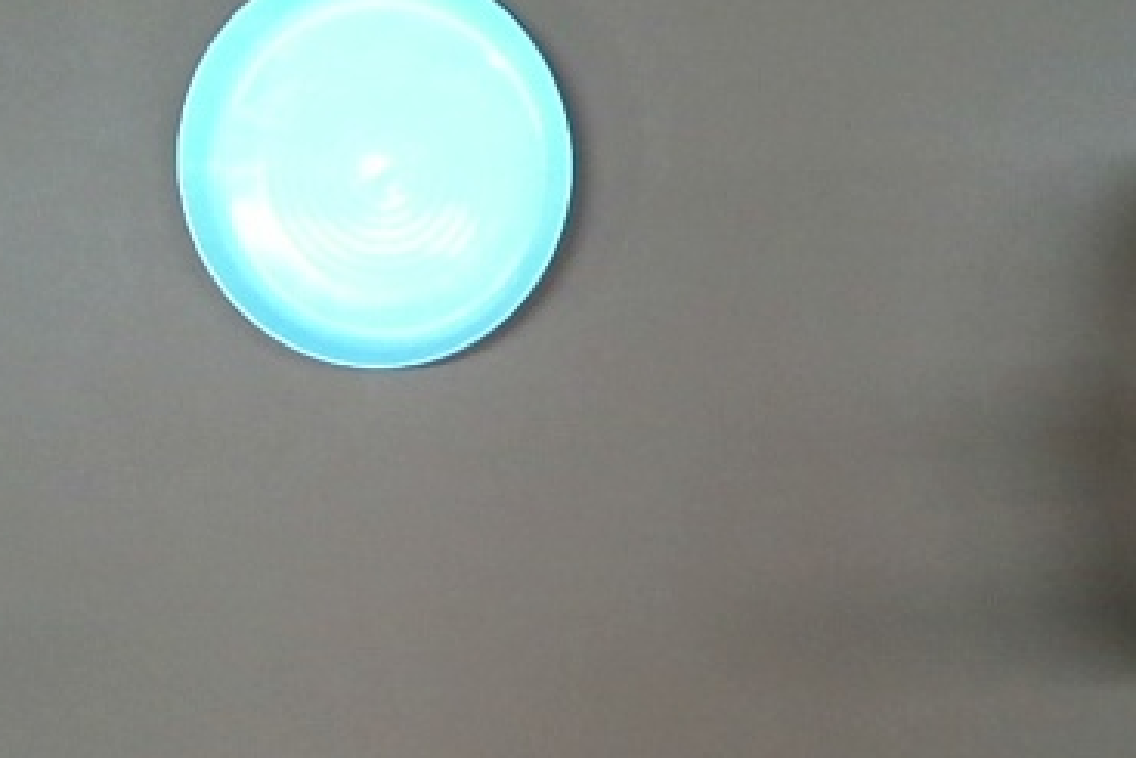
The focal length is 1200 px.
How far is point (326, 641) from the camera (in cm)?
61.7
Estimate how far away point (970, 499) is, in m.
0.589
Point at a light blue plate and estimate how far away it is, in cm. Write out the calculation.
Pixel: (376, 134)
Edges: (177, 162), (571, 162)
Apparent span = 571 - 177 = 394 px
Physical span ≈ 18.4 cm
Distance = focal length · physical span / apparent span = 1200 · 18.4 / 394 = 56.0 cm
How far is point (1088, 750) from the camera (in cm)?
60.9
